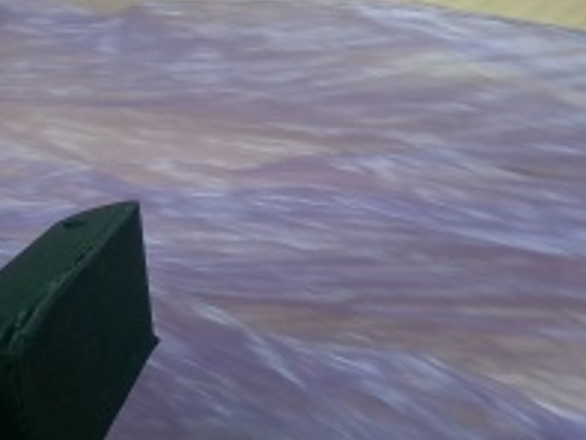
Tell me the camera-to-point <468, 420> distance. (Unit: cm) 12.6 centimetres.
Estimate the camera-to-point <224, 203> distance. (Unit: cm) 15.7 centimetres.
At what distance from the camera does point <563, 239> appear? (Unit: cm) 14.5 centimetres.
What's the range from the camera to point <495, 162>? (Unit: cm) 15.9 centimetres.
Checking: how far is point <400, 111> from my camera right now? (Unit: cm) 16.9 centimetres.
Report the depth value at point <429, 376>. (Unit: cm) 13.1 centimetres.
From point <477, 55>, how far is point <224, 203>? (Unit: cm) 8.2 centimetres.
